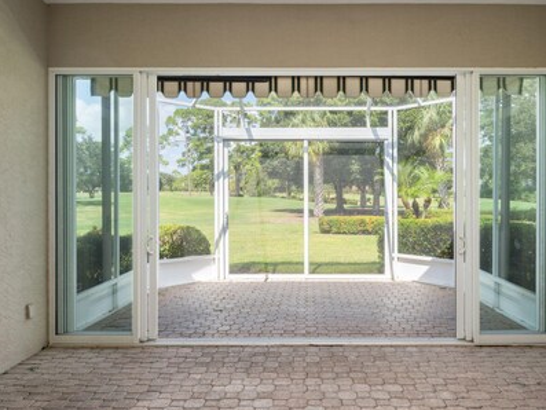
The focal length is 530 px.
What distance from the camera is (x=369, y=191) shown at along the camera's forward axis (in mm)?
7696

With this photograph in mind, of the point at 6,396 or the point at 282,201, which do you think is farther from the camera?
the point at 282,201

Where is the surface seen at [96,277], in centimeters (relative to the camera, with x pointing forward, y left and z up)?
(450, 146, -60)

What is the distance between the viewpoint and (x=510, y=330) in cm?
428

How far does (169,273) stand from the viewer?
299 inches

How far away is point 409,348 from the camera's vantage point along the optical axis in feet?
13.9

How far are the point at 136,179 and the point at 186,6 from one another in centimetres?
147

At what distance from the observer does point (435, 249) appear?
297 inches

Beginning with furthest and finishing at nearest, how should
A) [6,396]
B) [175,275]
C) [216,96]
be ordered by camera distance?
[175,275] → [216,96] → [6,396]

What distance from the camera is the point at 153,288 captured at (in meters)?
4.48

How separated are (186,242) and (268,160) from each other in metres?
1.70

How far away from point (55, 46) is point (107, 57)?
1.44ft

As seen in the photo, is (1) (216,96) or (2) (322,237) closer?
(1) (216,96)

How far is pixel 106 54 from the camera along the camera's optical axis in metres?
4.38

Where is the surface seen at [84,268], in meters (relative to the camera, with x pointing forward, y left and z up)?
(4.49, 1.56, -0.53)

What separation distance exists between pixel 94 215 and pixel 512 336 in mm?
3595

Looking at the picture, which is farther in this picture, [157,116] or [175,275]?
[175,275]

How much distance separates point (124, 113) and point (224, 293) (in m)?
3.08

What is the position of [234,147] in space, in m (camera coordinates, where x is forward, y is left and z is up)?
(7.83, 0.56, 0.84)

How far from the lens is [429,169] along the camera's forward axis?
7.59 metres

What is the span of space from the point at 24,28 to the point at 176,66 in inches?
44.7

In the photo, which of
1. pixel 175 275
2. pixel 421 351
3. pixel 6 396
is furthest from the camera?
pixel 175 275

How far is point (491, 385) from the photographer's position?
3386 millimetres
